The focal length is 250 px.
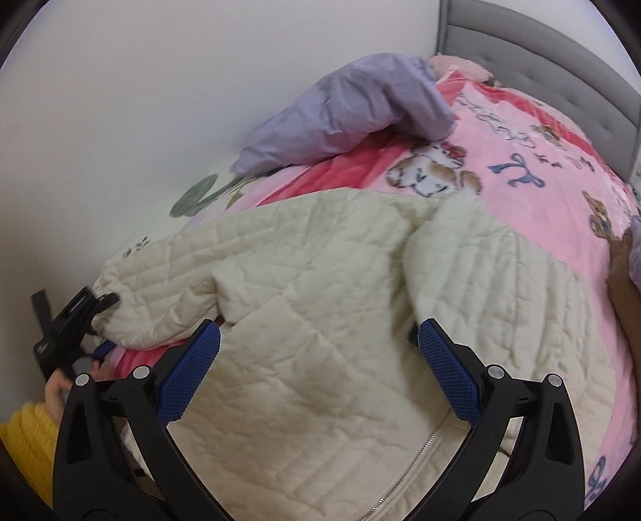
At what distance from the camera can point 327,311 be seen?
0.792 ft

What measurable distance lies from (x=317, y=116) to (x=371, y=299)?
33.5 centimetres

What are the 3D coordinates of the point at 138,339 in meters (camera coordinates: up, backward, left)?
(-0.116, -0.253, 0.244)

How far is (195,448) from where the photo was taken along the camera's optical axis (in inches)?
7.03

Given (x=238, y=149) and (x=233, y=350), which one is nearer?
(x=233, y=350)

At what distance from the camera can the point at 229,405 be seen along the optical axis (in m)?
0.210

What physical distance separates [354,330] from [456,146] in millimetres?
507

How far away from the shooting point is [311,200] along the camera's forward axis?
0.333 meters

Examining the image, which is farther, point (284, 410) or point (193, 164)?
point (193, 164)

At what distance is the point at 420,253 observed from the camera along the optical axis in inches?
9.68

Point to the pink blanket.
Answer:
[533, 168]

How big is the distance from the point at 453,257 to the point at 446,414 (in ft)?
0.546

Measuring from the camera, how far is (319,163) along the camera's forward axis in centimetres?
45.0

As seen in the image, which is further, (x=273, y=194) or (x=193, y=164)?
(x=193, y=164)

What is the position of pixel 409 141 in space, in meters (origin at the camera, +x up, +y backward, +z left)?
(0.251, -0.485, -0.201)

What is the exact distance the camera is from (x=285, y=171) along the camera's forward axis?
1.446 ft

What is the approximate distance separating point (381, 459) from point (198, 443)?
19.0 cm

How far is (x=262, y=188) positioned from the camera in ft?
1.380

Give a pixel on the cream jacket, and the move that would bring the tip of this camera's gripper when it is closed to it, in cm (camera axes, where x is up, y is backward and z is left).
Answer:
[321,305], offset (-1.4, -11.2, -0.1)
